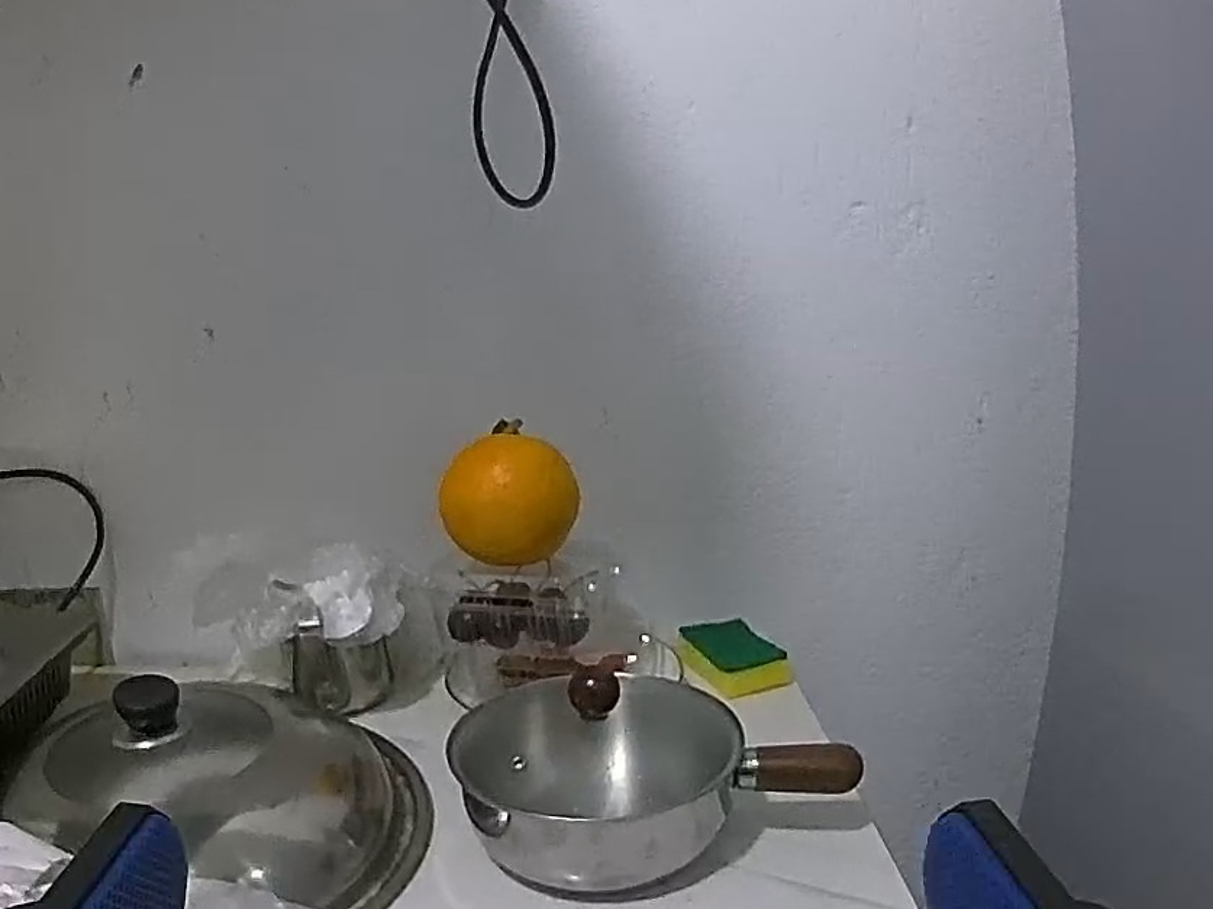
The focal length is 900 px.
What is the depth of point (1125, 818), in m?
0.452
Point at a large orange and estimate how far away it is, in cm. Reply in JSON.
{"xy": [506, 496], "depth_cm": 57.6}
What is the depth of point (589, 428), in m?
0.722
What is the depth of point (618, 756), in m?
0.529
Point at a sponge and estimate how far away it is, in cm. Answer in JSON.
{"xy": [731, 653], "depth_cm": 70.3}
